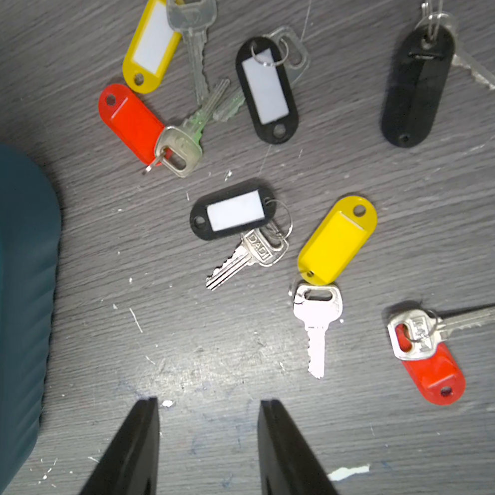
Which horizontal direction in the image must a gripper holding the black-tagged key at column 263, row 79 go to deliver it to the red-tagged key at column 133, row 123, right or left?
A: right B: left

B

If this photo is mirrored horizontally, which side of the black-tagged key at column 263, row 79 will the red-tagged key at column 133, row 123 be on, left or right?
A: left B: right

B

